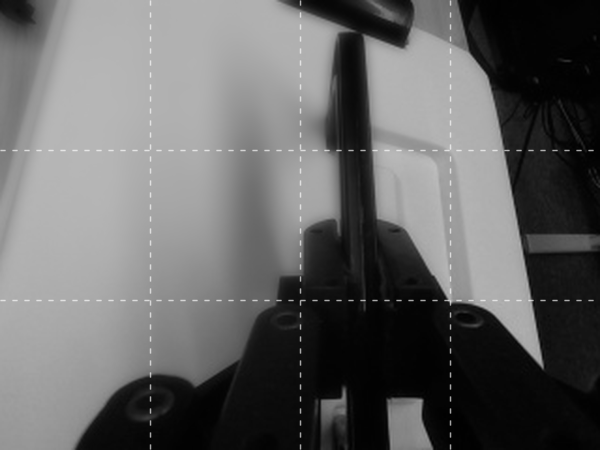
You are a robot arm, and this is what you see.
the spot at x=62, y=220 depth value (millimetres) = 172
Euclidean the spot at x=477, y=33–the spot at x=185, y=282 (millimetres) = 1698
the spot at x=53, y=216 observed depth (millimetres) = 171
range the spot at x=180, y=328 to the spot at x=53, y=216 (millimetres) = 70
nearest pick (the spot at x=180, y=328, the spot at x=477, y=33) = spot at x=180, y=328
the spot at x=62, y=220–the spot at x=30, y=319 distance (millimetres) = 41
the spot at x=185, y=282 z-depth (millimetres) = 181
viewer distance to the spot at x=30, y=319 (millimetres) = 152
